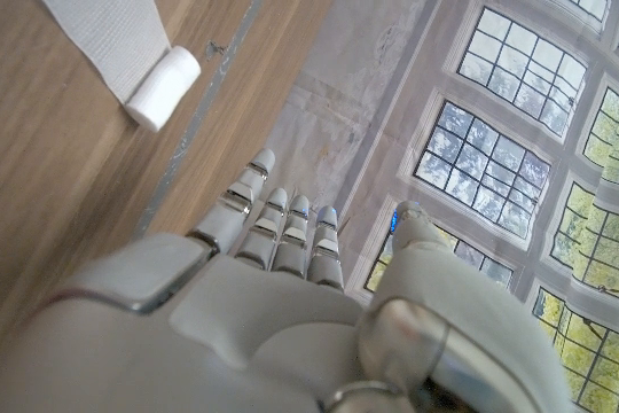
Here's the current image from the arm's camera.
Q: Whats the length of the roll
A: 5.7 cm
Q: Find the distance between the roll and the camera.
A: 16.7 cm
